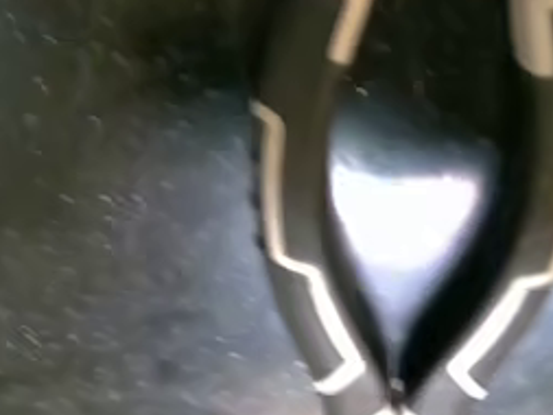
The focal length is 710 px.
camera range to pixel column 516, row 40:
116 mm
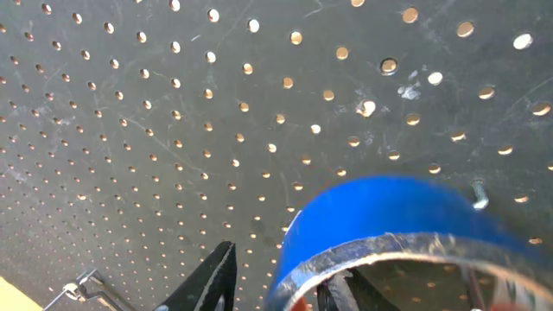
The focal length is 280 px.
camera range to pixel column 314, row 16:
121 mm
